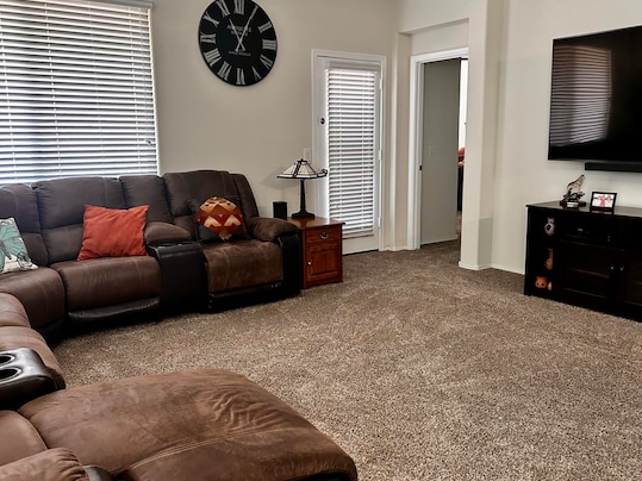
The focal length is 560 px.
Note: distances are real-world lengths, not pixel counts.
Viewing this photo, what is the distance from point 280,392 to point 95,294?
1510 mm

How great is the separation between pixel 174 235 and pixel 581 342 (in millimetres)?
2854

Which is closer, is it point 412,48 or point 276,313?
point 276,313

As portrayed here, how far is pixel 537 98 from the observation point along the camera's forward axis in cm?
483

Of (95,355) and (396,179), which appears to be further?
(396,179)

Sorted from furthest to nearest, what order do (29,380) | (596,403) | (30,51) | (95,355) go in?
1. (30,51)
2. (95,355)
3. (596,403)
4. (29,380)

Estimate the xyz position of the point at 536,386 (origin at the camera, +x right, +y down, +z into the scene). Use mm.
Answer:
(1125, 760, 2890)

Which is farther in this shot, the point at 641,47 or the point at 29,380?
the point at 641,47

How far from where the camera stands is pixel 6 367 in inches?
74.1

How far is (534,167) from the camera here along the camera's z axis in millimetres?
4931

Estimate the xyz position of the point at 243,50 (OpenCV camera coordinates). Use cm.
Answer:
(-70, -172, 503)

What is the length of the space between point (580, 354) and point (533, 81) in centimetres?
262

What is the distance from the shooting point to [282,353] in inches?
134

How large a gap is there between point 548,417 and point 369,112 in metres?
4.02

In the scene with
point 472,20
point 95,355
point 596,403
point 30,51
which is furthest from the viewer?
point 472,20

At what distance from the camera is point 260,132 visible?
17.2ft

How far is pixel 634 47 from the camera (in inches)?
155

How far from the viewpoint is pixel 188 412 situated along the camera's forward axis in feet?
5.60

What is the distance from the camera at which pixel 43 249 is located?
154 inches

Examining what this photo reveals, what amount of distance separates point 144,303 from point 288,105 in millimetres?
2471

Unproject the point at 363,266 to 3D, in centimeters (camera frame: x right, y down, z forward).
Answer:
(43, 25, 553)

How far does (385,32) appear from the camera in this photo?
231 inches

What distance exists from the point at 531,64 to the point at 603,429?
344 centimetres
